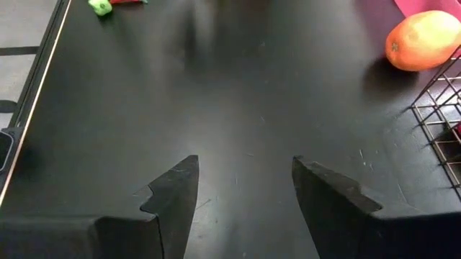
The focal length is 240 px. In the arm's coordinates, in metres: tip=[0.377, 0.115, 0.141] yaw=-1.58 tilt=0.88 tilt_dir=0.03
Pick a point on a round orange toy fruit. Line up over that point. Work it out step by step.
Round orange toy fruit: pixel (423, 40)
Going straight down, the gripper lands at: (246, 218)
Offset right in the image ≈ 0.209 m
Offset up in the image ≈ 0.185 m
Image right, in the arm's axes = (cos(yaw), sin(yaw)) = (cos(-1.58), sin(-1.58)) = (-0.009, -1.000)
Image up, in the arm's axes = (-sin(yaw), cos(yaw)) = (1.000, -0.009)
Move = offset right * image right + offset up * image up = 0.209 * (-0.009, -1.000) + 0.185 * (1.000, -0.009) = (0.183, -0.211) m
Goal = tip + move = (0.377, 0.115) + (0.183, -0.211) = (0.560, -0.096) m
Distance to move = sqrt(0.183^2 + (-0.211)^2) = 0.279 m
Lined up before moving (within 0.02 m)? 0.279 >= 0.02, so no
